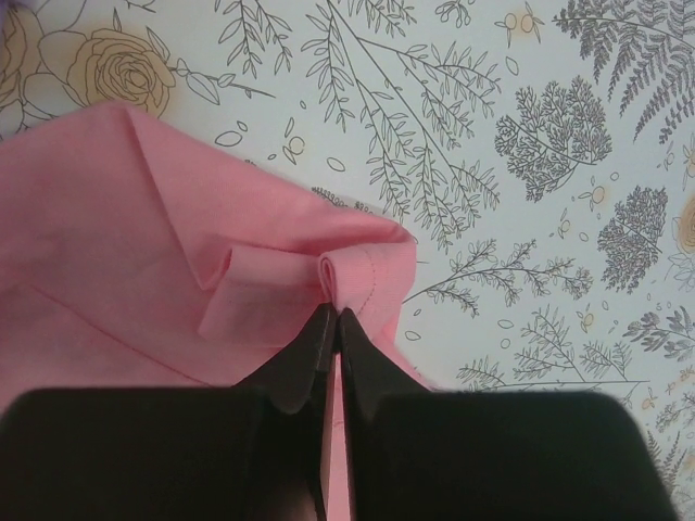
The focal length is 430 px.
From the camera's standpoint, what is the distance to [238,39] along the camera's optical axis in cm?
13.4

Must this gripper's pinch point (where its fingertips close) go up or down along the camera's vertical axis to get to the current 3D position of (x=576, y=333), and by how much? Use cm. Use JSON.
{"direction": "down", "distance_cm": 2.1}

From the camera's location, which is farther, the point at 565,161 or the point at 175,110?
the point at 565,161

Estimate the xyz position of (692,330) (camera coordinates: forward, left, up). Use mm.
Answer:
(291, -244, -46)

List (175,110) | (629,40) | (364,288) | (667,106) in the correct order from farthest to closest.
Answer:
(667,106)
(629,40)
(364,288)
(175,110)

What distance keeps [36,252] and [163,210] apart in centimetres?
3.8

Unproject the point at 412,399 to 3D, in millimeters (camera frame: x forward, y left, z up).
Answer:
(34, -6, -11)

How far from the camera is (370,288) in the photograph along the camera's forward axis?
155mm

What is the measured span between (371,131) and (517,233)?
3.60 inches

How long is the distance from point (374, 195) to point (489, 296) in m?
0.082

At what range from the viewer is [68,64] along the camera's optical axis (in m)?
0.119

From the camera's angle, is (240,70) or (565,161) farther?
(565,161)

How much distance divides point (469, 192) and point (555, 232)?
0.061m

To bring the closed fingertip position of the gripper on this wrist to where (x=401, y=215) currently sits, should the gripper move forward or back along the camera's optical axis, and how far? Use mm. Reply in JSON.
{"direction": "forward", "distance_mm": 25}

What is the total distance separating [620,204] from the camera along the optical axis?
22.7cm

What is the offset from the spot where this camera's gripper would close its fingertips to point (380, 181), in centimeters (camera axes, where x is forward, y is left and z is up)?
(1.7, -1.8, 5.0)

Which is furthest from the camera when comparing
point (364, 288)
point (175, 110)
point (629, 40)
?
point (629, 40)

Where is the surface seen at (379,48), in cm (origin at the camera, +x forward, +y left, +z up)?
(15.3, -1.5, 7.8)

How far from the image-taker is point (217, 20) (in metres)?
0.130

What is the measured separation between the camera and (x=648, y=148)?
225 millimetres

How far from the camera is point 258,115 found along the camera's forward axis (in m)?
0.142

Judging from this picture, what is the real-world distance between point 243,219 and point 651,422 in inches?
12.82

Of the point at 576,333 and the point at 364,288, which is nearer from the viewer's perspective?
the point at 364,288

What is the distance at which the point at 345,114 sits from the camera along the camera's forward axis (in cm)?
15.4

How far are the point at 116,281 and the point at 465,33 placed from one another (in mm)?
157

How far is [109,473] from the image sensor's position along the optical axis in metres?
0.030

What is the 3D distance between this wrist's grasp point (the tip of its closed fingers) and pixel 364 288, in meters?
0.014
